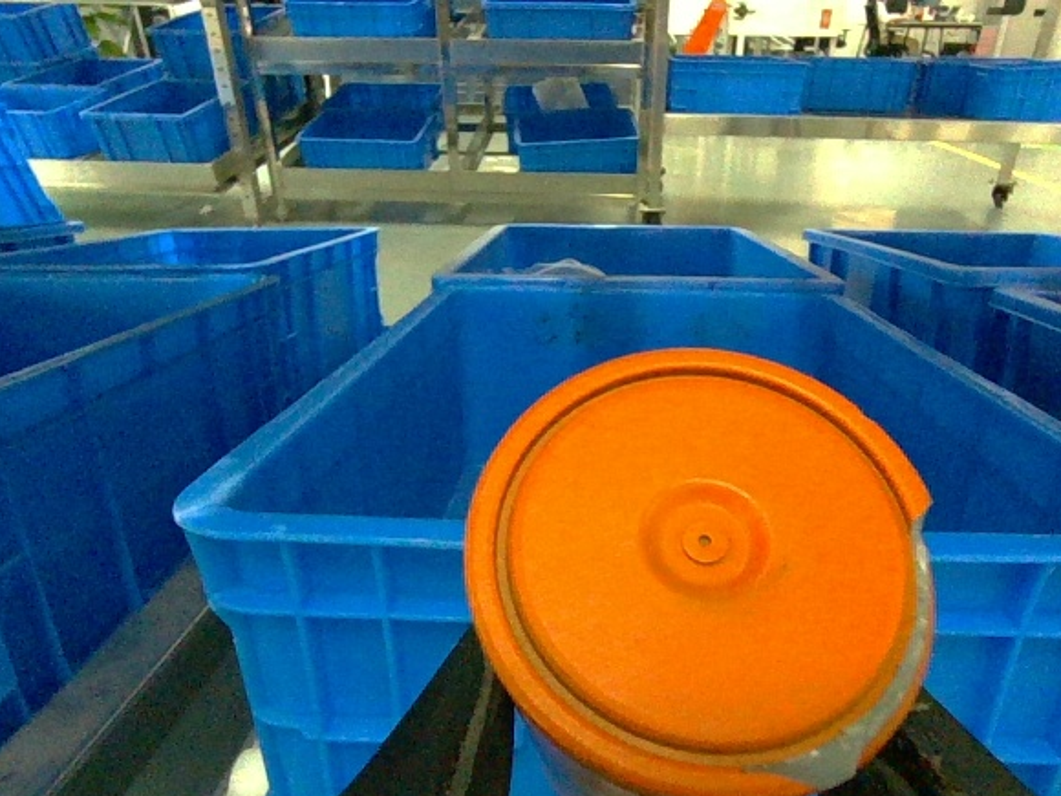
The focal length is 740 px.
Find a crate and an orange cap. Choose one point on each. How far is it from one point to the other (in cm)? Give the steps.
Crate: pixel (621, 322), depth ≈ 60.4 cm
Orange cap: pixel (701, 559), depth ≈ 6.4 cm
Gap across the image ≈ 12.2 cm
Depth gap = 60.4 - 6.4 = 54.0 cm
Total distance = √(gap across the image² + depth gap²) = √(12.2² + 54.0²) = 55.4 cm
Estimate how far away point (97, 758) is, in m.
0.321
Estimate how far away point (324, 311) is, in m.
0.837
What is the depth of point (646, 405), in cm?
7.0
